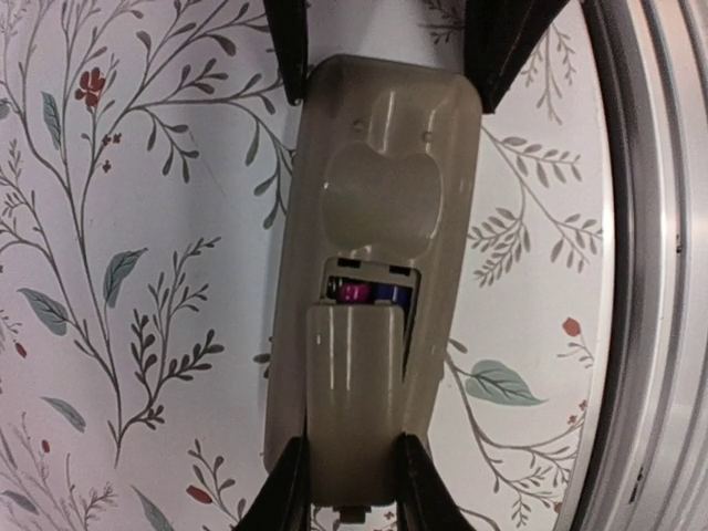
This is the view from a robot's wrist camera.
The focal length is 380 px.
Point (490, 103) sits 9.5cm from the camera.
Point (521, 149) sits 11.0cm from the camera.
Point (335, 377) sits 8.9cm from the camera.
